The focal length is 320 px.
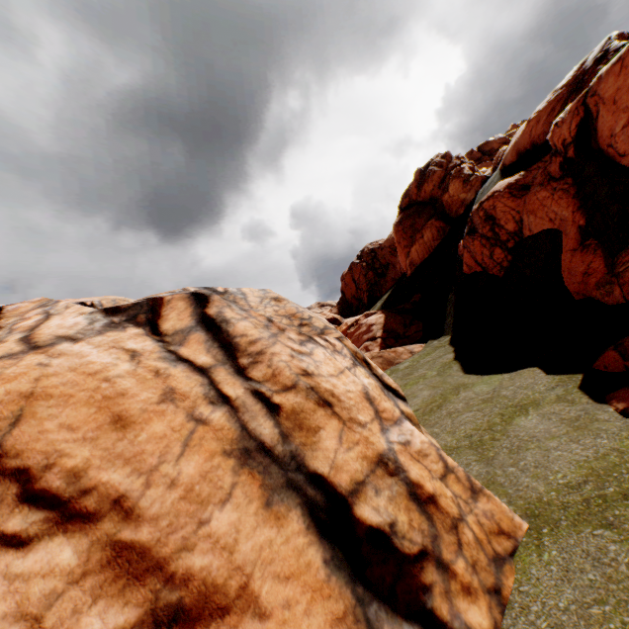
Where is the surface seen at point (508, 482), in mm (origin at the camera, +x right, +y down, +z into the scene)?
(4062, 3508, 6627)

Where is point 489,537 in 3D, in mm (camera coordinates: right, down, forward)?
(2884, 3689, 5241)

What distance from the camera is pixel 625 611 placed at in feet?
12.9

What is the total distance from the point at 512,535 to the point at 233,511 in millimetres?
4741

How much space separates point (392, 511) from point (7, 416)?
5361 millimetres

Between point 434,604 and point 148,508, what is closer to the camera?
point 148,508

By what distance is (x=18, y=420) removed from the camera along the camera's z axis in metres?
3.90

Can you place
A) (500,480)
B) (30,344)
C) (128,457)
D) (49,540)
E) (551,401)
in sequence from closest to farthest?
1. (49,540)
2. (128,457)
3. (30,344)
4. (500,480)
5. (551,401)

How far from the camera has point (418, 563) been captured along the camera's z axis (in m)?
4.51

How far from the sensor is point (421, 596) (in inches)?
167

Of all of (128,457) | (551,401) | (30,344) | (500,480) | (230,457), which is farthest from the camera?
(551,401)

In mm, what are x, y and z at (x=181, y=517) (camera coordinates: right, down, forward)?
(-1614, 2467, 3844)

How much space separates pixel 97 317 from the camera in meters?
5.77

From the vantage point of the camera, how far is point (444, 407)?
11.1 metres

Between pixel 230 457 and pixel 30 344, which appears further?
pixel 30 344

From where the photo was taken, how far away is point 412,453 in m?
6.01

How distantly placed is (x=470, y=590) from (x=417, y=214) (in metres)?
34.0

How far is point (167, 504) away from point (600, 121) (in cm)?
1777

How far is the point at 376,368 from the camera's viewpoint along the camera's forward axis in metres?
8.76

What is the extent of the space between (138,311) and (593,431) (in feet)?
32.8

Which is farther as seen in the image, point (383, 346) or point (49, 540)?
point (383, 346)

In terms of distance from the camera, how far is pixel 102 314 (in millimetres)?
5882

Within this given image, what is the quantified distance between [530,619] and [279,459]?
3959mm
